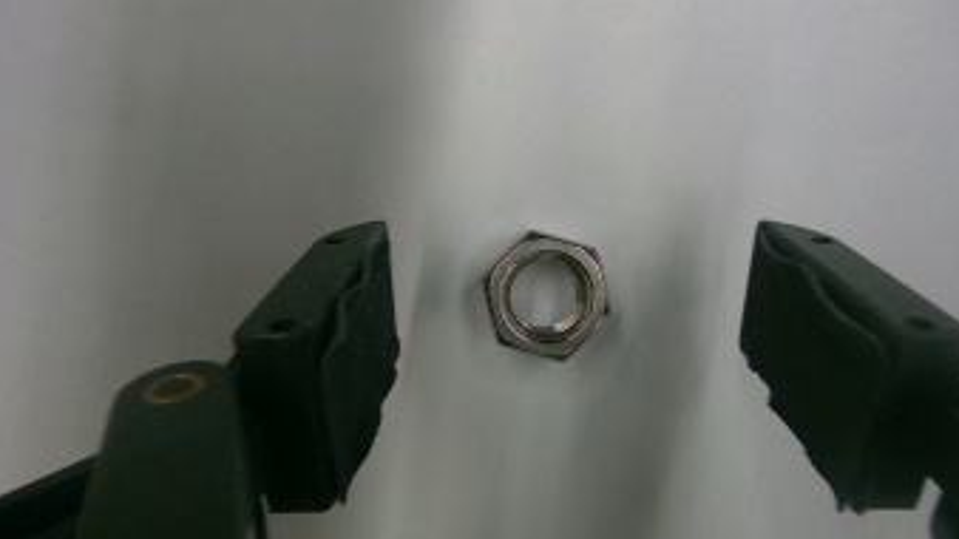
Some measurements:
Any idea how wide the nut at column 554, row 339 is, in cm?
2.3 cm.
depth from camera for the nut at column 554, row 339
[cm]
11.0 cm.
